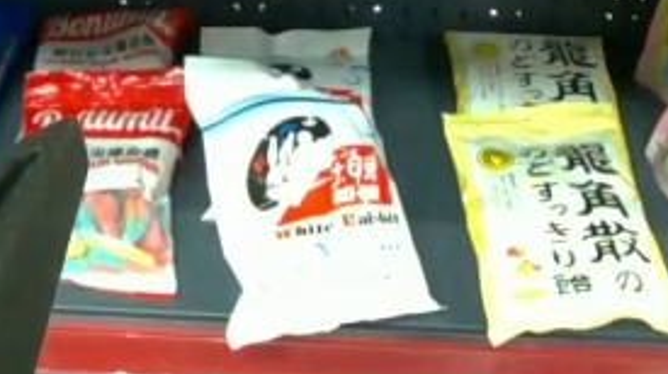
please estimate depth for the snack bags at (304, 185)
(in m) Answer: Approximately 0.485m
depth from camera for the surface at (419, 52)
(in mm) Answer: Approximately 615mm
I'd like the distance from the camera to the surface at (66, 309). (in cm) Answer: Approximately 46.8cm
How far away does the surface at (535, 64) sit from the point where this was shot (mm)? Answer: Approximately 587mm
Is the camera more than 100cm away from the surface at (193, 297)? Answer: Nope
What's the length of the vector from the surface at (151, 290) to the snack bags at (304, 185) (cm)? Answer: Approximately 11.0cm
